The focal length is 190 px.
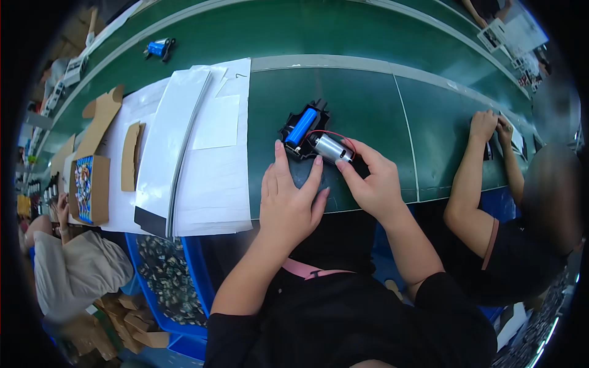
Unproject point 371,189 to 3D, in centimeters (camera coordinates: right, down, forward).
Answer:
(10.0, -0.4, 26.1)

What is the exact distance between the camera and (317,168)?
298mm

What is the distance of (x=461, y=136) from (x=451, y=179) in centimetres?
13.4

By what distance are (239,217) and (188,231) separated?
11.6 centimetres

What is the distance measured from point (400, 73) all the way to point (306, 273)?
517 mm

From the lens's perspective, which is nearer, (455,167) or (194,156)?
(194,156)

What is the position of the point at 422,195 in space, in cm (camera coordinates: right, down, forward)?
(25.2, 0.6, 34.1)

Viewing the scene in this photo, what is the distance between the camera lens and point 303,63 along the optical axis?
32.9 centimetres

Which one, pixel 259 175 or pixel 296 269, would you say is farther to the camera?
pixel 296 269

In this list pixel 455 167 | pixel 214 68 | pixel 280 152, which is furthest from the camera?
pixel 455 167

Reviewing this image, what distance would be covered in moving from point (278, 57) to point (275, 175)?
0.881 ft

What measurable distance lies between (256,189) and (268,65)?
0.26 metres

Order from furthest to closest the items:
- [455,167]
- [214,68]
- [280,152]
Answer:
[455,167] → [214,68] → [280,152]

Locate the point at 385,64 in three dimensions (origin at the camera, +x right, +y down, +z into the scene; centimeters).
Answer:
(20.2, -31.4, 34.7)

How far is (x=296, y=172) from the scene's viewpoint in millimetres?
329

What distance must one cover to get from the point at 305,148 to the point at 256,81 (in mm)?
180

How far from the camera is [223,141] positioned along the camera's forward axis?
1.029 ft

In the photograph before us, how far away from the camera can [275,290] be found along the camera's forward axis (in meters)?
0.38

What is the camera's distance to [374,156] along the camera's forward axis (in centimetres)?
25.5

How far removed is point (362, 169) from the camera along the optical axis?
0.28m

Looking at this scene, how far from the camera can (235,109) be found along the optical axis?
0.32 metres

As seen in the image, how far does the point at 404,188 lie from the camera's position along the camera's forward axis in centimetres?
33.9
